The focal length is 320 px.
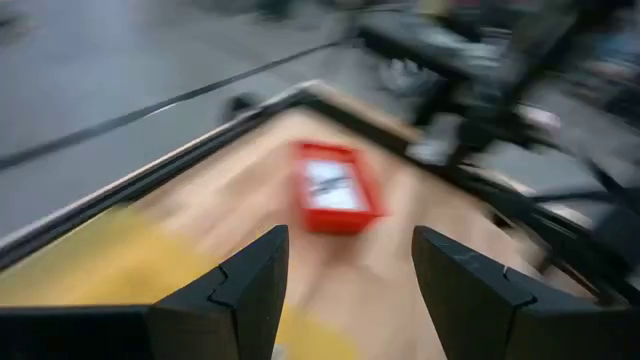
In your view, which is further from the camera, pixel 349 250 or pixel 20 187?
pixel 20 187

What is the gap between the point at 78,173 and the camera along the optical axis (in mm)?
1510

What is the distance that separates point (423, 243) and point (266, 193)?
39.6 centimetres

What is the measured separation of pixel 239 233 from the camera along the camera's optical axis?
405 millimetres

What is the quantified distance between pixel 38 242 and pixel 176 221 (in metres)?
0.126

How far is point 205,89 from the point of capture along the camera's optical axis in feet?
7.948

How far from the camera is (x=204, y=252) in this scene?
1.203 feet

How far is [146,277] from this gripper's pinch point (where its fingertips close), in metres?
0.294

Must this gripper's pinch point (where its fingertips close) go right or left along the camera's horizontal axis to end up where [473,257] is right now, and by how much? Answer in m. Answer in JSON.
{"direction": "right", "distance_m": 0.027}

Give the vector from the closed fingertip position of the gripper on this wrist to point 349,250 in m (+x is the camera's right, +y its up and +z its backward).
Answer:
(0.027, -0.073, -0.336)

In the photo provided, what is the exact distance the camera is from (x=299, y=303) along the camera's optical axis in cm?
36.4

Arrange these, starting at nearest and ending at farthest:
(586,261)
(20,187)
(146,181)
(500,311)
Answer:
(500,311), (586,261), (146,181), (20,187)

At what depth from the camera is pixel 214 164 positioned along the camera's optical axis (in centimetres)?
48.7

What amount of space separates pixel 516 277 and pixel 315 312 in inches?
12.68

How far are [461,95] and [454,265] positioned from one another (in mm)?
1082

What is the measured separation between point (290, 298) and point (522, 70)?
1.590ft

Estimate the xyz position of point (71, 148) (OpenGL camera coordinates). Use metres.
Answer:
(-1.268, 0.178, -1.616)

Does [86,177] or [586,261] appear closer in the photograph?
[586,261]

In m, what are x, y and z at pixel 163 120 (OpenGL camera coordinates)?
(-0.997, 0.396, -2.016)

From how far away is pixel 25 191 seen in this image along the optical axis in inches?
53.29

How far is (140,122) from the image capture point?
1.939 m

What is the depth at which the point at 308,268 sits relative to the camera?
0.402 m

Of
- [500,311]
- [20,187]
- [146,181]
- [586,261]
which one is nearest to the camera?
[500,311]

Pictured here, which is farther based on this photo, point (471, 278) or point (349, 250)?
point (349, 250)

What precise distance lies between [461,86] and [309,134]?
630 millimetres

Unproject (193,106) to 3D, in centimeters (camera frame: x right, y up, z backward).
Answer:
(-89.0, 53.2, -222.1)

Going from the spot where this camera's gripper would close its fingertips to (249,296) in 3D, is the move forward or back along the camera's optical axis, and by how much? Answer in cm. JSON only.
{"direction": "back", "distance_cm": 4.4}
